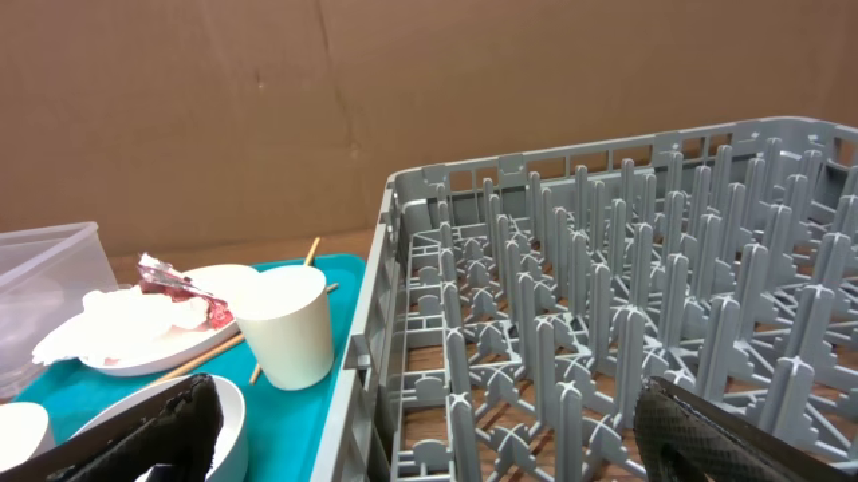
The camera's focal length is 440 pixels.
[request] Should a planner that only sees the right half of the picture be able to grasp the white cup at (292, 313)?
[reply] No
[request] A puck slides from the grey dish rack at (621, 268) horizontally toward the left border of the image. Will it go over the image's central vertical line?
[reply] Yes
[request] Is the white cup neither right of the centre nor in the exact middle of the photo?
[reply] Yes
